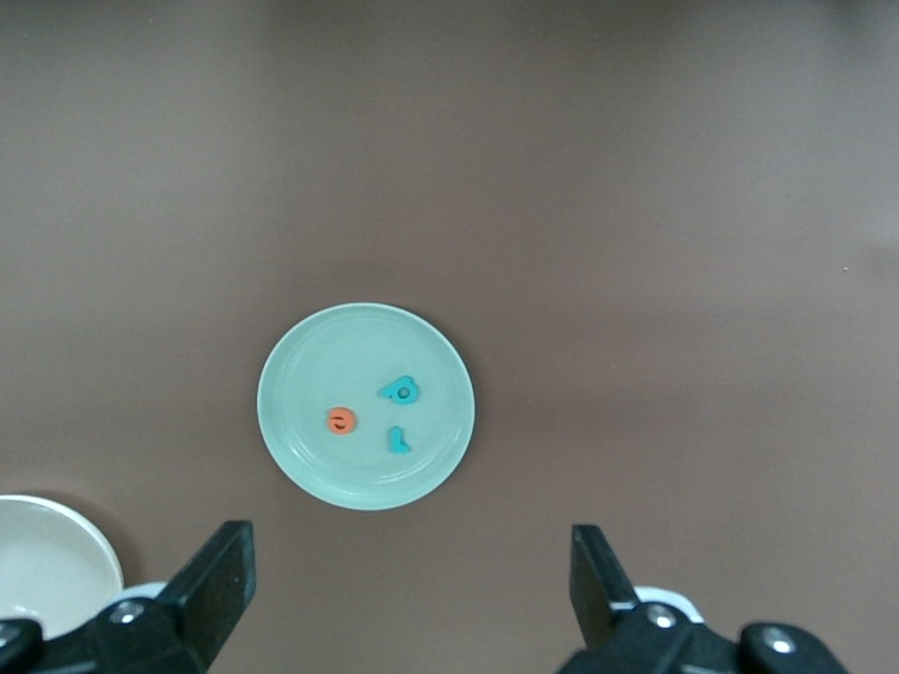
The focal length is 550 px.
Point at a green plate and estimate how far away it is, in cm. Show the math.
Position in the image: (372, 361)
Edge pixels: (257, 406), (474, 406)
Size in pixels = 474 − 257 = 217 px
True size ≈ 20.0 cm
Depth = focal length × true size / size in pixels = 550 × 20.0 / 217 = 50.7 cm
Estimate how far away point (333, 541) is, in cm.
55.3
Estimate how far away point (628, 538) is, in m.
0.55
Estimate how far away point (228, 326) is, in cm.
51.0
